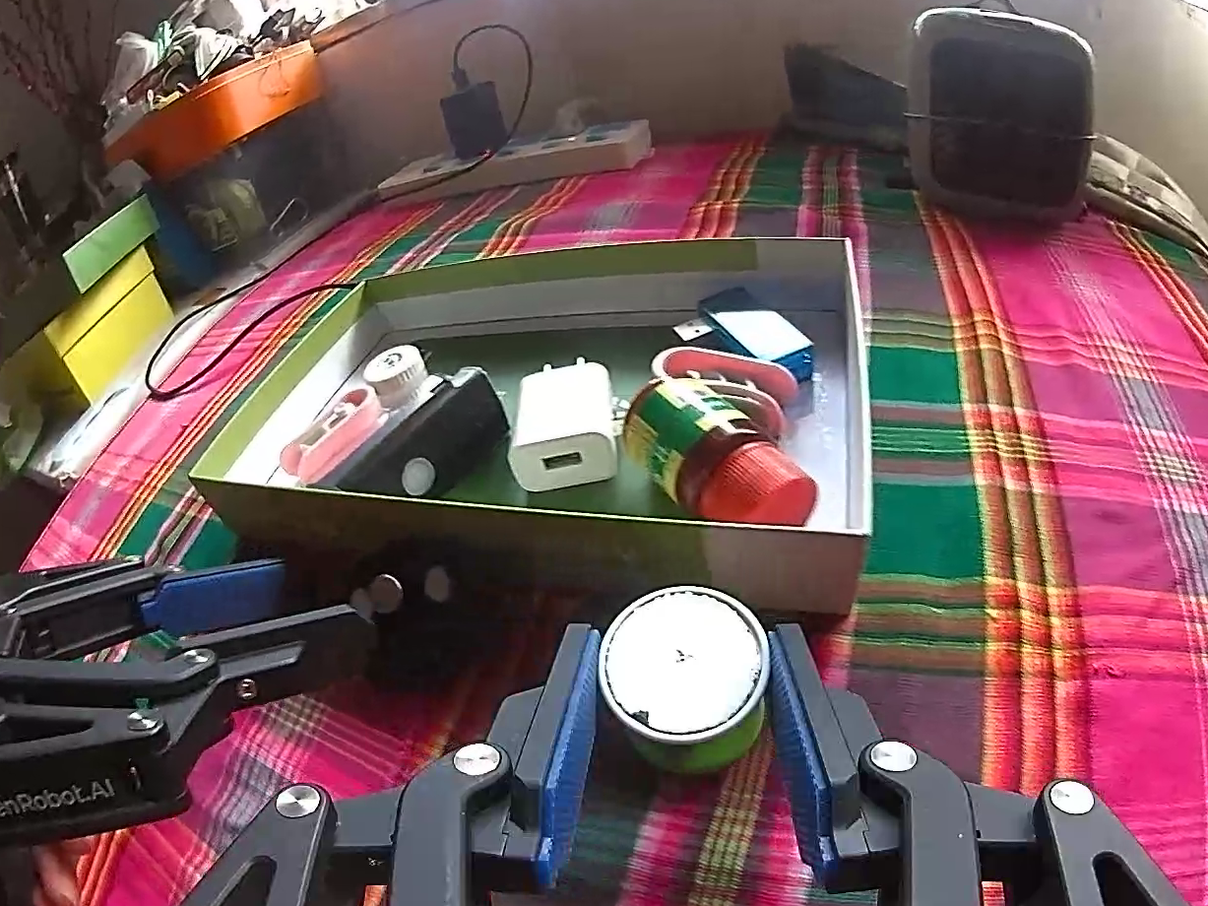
Q: Is the white charger seen at (562,436) small enough across to fit a 0.05 m opening? (Y/N)
A: Y
